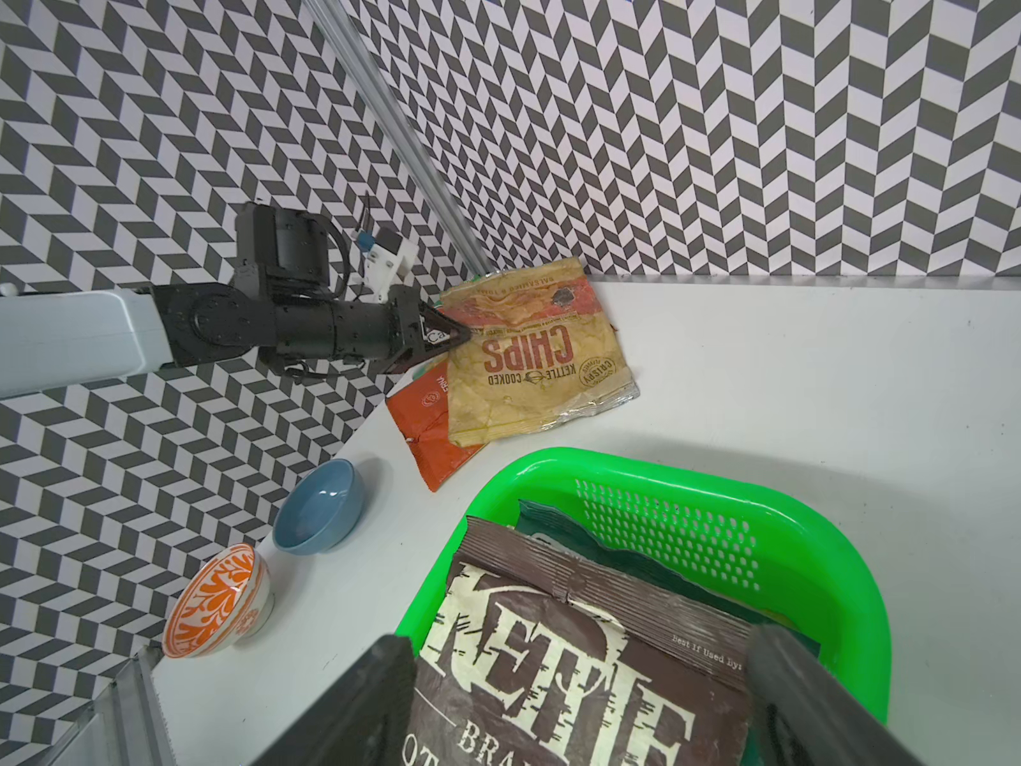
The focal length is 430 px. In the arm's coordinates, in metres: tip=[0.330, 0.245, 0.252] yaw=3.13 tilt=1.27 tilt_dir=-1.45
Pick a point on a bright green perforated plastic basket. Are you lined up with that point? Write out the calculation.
Bright green perforated plastic basket: at (837, 551)
Where the gripper would land, going straight down: (680, 748)
Gap right in the image: about 0.092 m
Gap up in the image: about 0.072 m
Image right, in the arm's axes = (cos(yaw), sin(yaw)) = (cos(3.13), sin(3.13)) = (-1.000, 0.012)
Image up, in the arm's axes = (-sin(yaw), cos(yaw)) = (-0.012, -1.000)
Move = gap right * image right + gap up * image up = 0.092 * (-1.000, 0.012) + 0.072 * (-0.012, -1.000) = (-0.093, -0.071) m
Goal = tip + move = (0.330, 0.245) + (-0.093, -0.071) = (0.237, 0.174) m
Length of the move = sqrt((-0.093)^2 + (-0.071)^2) = 0.117 m
Lined up (within 0.02 m)? 0.117 >= 0.02, so no
